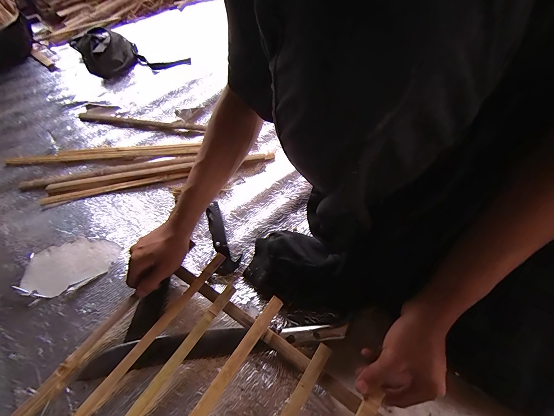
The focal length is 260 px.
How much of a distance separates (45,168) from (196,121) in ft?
1.250

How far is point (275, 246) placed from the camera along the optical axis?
45.1cm

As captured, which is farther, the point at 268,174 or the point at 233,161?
the point at 268,174

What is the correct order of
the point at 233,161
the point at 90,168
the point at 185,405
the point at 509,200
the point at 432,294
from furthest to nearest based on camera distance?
the point at 90,168 > the point at 233,161 > the point at 185,405 > the point at 432,294 > the point at 509,200

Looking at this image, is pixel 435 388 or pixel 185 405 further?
pixel 185 405

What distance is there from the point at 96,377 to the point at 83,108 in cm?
77.2

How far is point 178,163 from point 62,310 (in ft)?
1.208

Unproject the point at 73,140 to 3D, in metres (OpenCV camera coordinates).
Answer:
(-0.553, -0.182, 0.715)

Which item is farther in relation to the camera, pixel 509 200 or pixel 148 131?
pixel 148 131

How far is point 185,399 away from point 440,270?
367mm

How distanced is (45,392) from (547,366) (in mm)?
668

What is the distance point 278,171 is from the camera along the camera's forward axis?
0.656 metres

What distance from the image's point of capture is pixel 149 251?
405 mm

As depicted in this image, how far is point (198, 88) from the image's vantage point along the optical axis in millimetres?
815

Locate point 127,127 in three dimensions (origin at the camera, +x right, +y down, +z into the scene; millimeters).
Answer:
(-425, -227, 747)

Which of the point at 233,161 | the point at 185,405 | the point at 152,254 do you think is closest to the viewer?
the point at 185,405

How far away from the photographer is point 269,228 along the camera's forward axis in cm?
54.1

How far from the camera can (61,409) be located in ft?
1.182

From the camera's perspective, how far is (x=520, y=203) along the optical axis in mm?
273

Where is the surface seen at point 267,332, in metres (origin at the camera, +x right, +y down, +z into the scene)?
(-0.013, 0.178, 0.379)

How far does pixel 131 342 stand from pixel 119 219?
264 millimetres

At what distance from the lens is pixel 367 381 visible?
0.319 m

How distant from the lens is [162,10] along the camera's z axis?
127.1 cm
